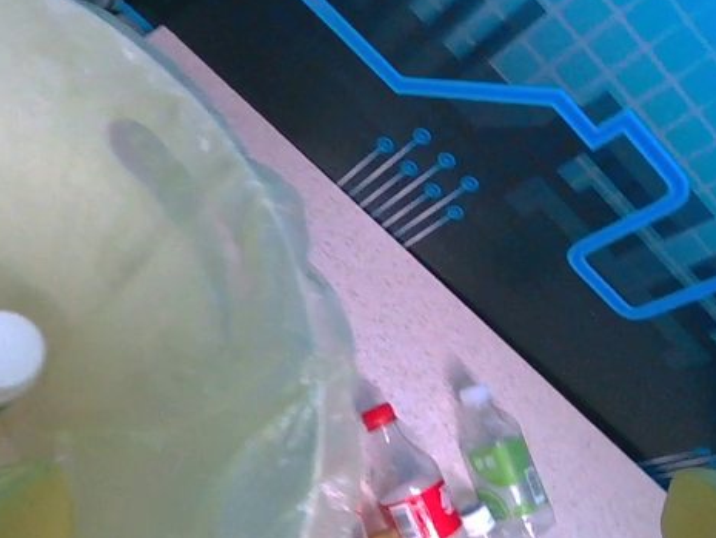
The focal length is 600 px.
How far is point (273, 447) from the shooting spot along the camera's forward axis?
0.649 feet

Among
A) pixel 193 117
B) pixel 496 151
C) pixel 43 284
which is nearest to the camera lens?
pixel 193 117

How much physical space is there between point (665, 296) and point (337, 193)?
385mm

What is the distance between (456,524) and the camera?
1.726 feet

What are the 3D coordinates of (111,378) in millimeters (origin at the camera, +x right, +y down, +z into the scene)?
(-128, 57, 310)

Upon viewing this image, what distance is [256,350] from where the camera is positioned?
0.222m

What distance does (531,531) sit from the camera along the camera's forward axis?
23.62 inches

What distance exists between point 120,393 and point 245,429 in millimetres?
125

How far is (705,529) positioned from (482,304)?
0.686 m

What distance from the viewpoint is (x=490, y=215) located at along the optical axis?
66.5 cm

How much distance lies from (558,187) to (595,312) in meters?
0.181

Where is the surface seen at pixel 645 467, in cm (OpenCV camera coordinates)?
(42.3, 29.2, 87.4)

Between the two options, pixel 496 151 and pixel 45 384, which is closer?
pixel 45 384

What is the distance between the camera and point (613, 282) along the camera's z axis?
672mm

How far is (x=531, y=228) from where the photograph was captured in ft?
2.163

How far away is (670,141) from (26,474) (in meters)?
0.586

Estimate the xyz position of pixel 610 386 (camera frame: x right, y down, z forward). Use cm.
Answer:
(33.1, 15.3, 78.2)

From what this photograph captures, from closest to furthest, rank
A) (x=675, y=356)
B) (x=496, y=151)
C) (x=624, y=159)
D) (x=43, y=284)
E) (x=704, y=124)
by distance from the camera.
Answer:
(x=43, y=284)
(x=704, y=124)
(x=624, y=159)
(x=496, y=151)
(x=675, y=356)

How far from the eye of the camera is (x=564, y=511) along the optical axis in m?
0.719

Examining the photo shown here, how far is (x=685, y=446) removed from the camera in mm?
815

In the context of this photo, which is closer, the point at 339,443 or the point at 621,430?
the point at 339,443

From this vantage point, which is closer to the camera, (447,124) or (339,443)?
(339,443)

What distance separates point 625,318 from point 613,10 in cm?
35.9
